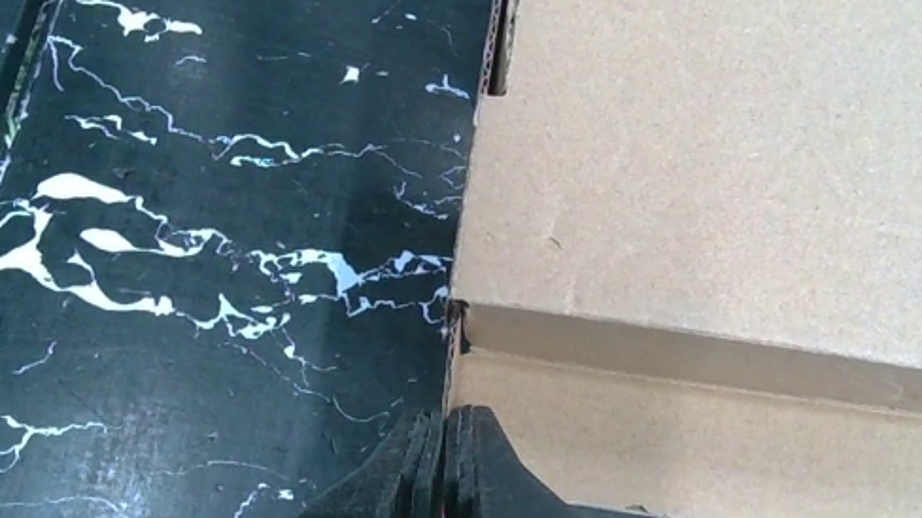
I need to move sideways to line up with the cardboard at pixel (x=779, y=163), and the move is 6.4 centimetres to the right.
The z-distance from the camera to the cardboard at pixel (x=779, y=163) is 13.9 centimetres.
